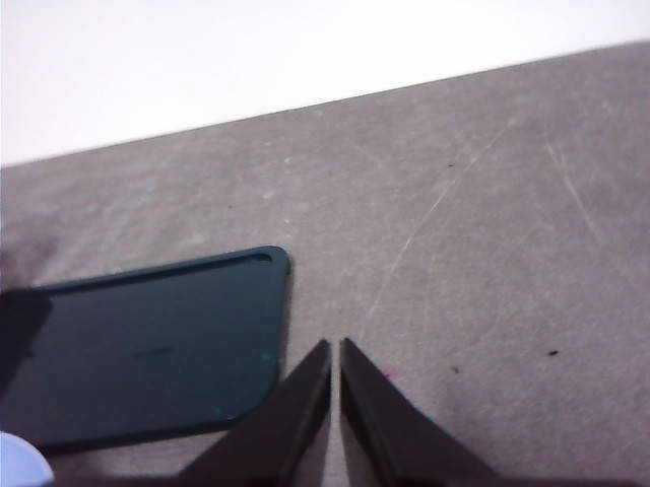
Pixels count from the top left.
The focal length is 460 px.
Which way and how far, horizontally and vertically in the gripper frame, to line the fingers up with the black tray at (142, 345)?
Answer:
left: 5.1 in and down: 4.2 in
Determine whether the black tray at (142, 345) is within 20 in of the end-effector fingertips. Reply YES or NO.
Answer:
YES
